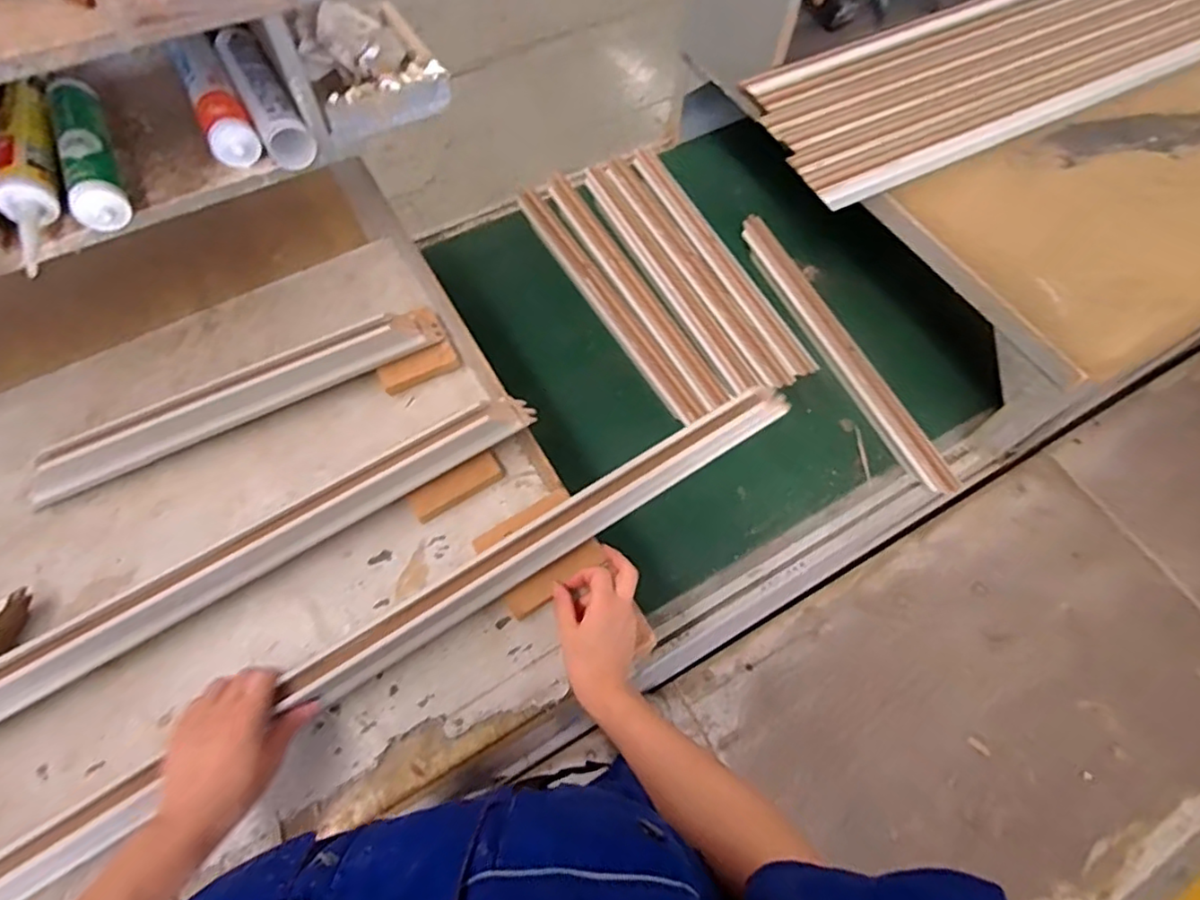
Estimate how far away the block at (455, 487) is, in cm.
66.0
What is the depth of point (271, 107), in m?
0.687
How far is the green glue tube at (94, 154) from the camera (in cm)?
67.2
